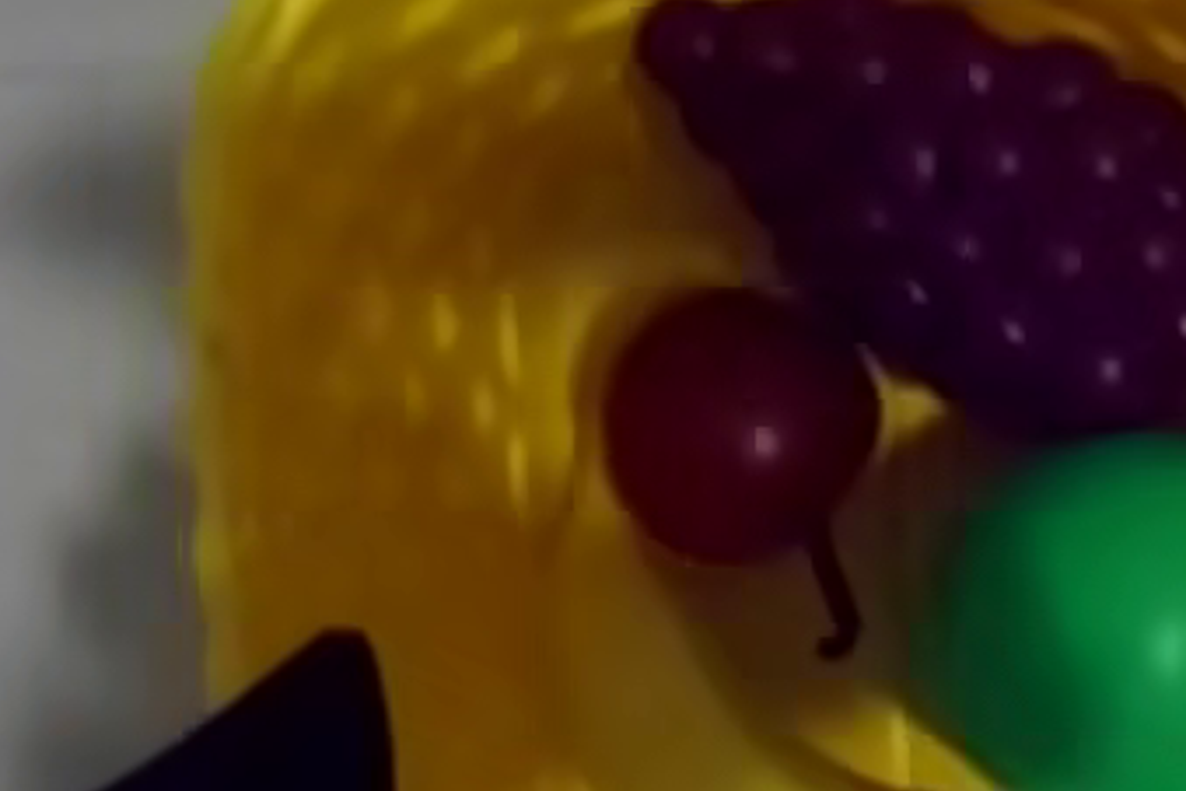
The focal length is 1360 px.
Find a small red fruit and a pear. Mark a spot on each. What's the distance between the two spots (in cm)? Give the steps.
Small red fruit: pixel (736, 421), depth ≈ 23.7 cm
Pear: pixel (1110, 635), depth ≈ 21.4 cm
Offset across the image ≈ 7.1 cm
Depth offset = 23.7 - 21.4 = 2.3 cm
Total distance = √(offset across the image² + depth offset²) = √(7.1² + 2.3²) = 7.5 cm
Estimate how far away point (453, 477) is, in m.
0.239
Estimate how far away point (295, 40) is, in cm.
18.7
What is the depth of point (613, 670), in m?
0.261
